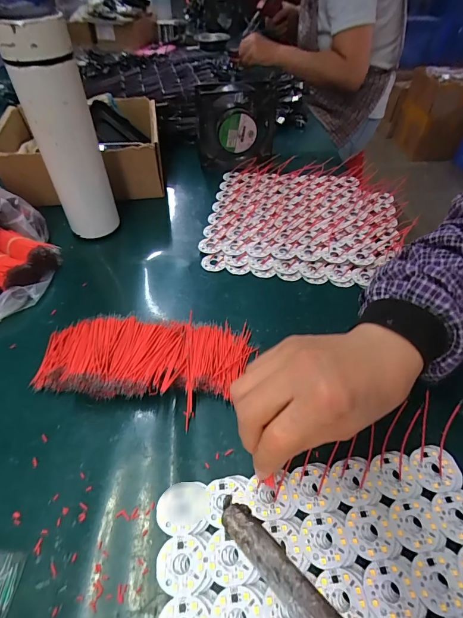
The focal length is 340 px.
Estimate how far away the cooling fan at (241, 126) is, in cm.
55.6
